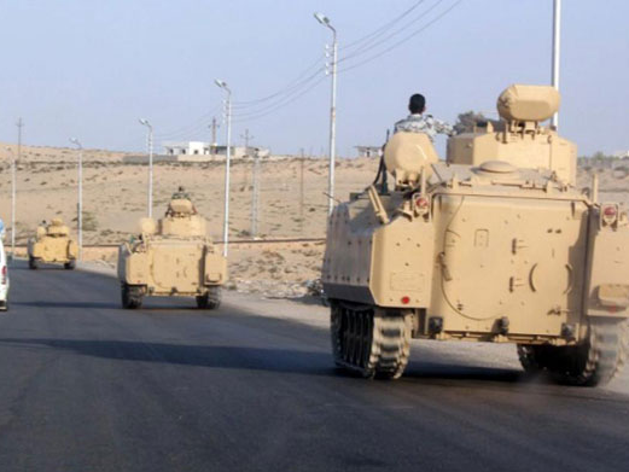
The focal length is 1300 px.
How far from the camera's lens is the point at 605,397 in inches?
574

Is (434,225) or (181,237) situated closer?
(434,225)

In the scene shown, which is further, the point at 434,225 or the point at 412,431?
the point at 434,225

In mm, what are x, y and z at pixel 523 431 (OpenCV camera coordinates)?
(1822, 1706, 11384)

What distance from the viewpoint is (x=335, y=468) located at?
9307 millimetres

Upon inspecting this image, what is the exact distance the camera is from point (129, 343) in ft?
71.5

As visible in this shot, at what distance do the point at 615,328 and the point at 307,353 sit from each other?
6.80 metres

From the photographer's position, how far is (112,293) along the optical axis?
4473 cm

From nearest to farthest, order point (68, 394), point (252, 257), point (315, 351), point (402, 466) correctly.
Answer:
point (402, 466), point (68, 394), point (315, 351), point (252, 257)

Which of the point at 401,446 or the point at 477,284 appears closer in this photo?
the point at 401,446

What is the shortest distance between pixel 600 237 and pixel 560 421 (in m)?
3.04

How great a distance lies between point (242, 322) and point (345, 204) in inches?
512

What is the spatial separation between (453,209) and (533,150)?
2.77 m

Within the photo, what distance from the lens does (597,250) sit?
47.6 feet

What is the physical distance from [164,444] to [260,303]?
29511mm

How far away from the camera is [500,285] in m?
14.7

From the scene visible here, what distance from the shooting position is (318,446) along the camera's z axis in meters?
10.3

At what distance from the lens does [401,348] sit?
14.8m

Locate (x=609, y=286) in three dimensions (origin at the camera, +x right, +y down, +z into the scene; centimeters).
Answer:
(328, 56, 1454)

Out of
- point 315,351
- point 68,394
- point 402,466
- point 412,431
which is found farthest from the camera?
point 315,351

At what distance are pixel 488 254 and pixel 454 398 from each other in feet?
5.95

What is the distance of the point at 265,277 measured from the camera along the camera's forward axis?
59195mm

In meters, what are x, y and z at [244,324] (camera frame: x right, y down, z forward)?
(-1.55, 1.95, 28.78)
